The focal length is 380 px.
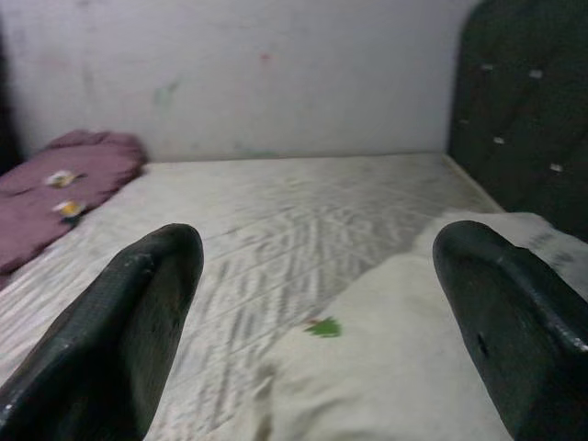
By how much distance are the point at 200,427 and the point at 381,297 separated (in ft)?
0.968

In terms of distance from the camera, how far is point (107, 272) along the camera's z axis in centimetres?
7.1

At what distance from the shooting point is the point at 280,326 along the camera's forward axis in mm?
658

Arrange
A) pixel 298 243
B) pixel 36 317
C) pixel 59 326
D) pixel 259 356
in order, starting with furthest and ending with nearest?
pixel 298 243 > pixel 36 317 > pixel 259 356 > pixel 59 326

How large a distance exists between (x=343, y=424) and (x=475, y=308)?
1.130ft

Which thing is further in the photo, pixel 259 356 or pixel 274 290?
pixel 274 290

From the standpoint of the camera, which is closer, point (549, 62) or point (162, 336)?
point (162, 336)

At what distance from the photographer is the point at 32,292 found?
2.623 ft

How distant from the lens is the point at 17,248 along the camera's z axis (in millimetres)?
936

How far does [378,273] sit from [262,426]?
252mm

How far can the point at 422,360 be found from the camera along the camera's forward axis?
1.266 ft

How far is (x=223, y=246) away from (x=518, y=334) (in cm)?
87.2

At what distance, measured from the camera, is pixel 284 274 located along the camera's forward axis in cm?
79.5

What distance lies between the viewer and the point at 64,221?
3.514ft

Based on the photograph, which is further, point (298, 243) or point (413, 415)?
point (298, 243)

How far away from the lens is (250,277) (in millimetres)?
792

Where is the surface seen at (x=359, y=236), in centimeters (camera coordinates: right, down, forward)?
(15.3, 4.0, 91.1)

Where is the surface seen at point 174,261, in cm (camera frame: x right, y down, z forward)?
(-2.7, 0.9, 8.2)

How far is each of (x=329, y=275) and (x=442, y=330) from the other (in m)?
0.383

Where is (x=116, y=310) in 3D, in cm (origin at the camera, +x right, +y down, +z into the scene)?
(-3.0, 1.5, 6.2)

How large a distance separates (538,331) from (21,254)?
3.633 ft

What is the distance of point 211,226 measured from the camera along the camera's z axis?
39.77 inches

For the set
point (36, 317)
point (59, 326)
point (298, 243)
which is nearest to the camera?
point (59, 326)
